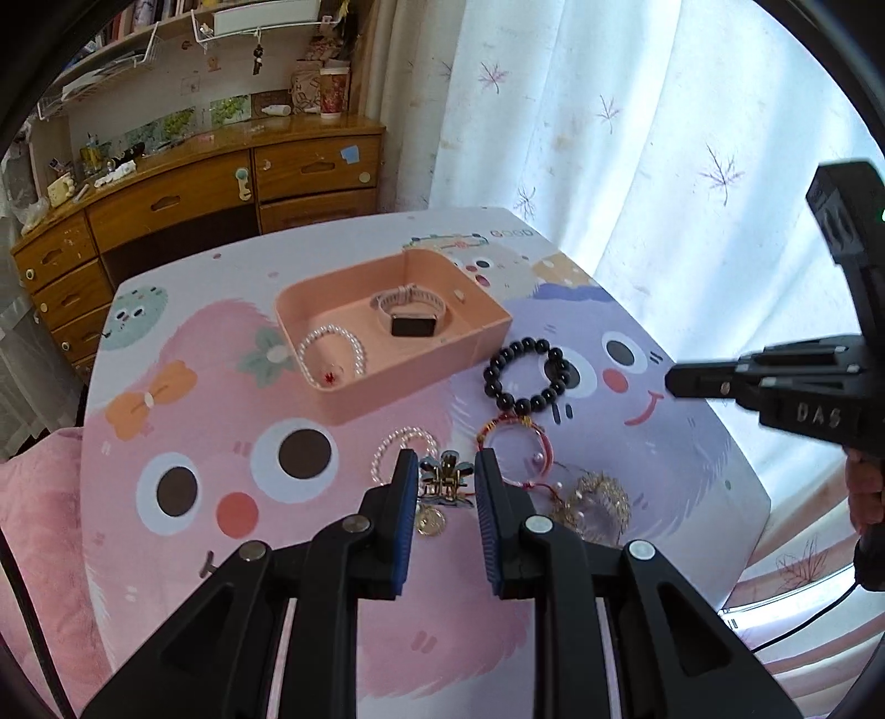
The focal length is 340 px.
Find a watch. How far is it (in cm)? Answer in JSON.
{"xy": [397, 323], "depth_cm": 30.4}
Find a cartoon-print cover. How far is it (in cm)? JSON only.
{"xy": [213, 455], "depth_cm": 21.5}
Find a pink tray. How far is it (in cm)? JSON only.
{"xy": [401, 365], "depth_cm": 24.3}
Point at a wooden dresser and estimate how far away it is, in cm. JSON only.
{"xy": [305, 168], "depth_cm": 69.8}
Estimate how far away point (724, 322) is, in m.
0.29
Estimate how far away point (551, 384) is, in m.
0.30
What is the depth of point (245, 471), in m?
0.21
